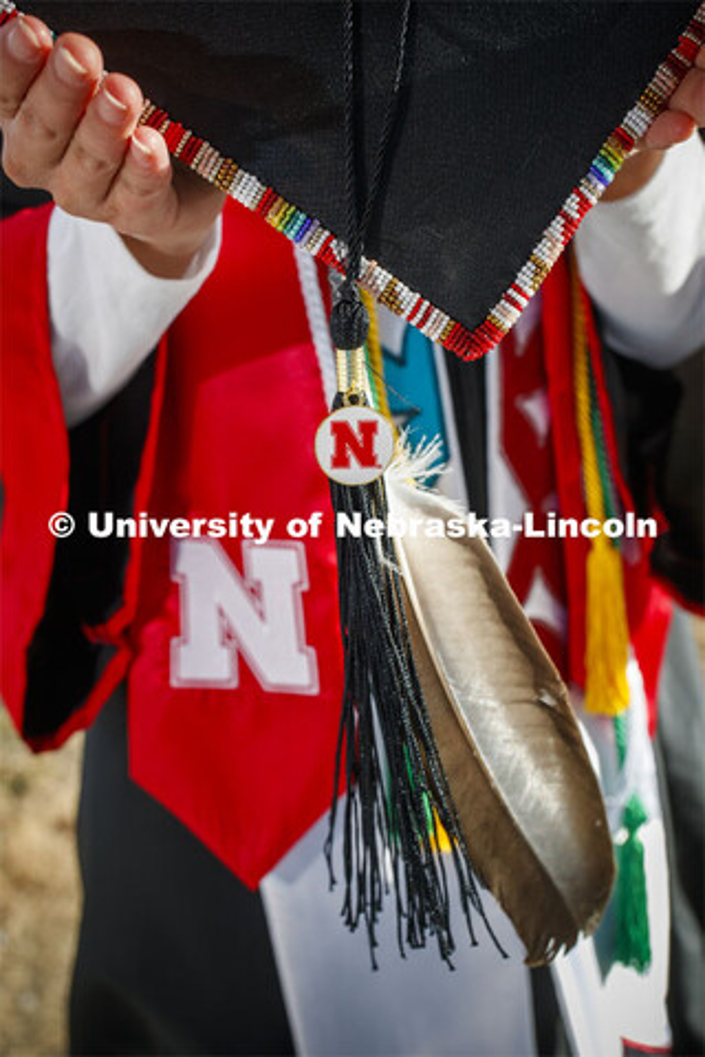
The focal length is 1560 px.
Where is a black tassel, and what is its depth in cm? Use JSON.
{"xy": [388, 752], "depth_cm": 60.6}
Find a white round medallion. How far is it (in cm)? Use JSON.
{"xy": [355, 445], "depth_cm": 58.7}
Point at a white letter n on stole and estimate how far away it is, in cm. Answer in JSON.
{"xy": [243, 617], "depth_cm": 75.6}
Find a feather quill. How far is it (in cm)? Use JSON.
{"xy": [503, 734], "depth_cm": 61.7}
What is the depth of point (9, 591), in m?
0.784
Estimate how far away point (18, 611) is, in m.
0.775
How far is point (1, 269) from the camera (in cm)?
74.4
